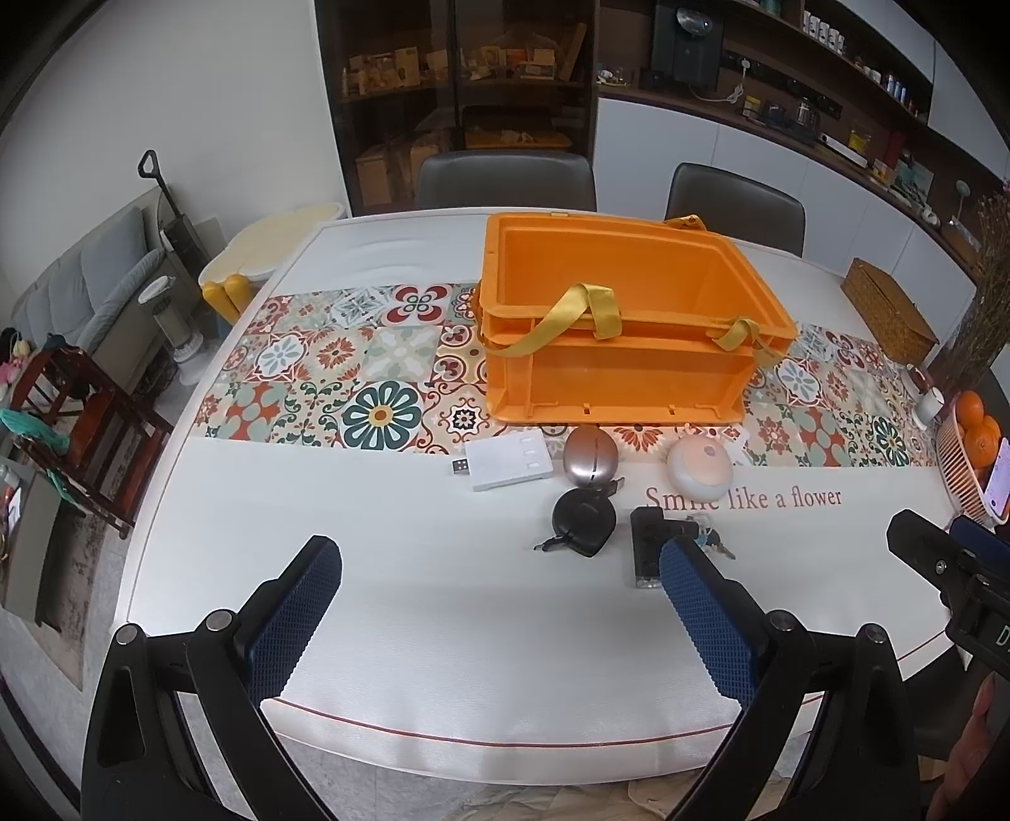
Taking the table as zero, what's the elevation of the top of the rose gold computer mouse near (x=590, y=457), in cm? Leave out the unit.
3
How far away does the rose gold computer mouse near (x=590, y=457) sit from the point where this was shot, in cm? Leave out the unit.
34
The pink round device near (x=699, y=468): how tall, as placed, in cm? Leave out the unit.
3
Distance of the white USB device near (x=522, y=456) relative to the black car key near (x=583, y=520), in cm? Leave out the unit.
8
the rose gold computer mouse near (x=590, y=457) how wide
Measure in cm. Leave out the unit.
5
